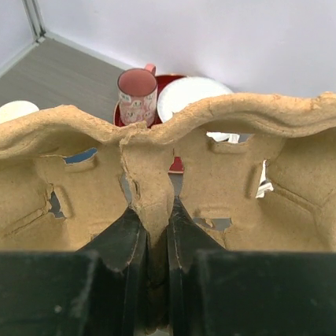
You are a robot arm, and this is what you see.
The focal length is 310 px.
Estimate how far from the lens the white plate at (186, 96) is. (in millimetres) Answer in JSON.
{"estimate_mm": 768}
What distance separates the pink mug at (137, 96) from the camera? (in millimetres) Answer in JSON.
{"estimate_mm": 646}
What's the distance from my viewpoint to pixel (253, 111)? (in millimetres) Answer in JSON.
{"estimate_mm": 92}
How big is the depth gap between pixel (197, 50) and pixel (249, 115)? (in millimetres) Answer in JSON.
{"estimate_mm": 651}
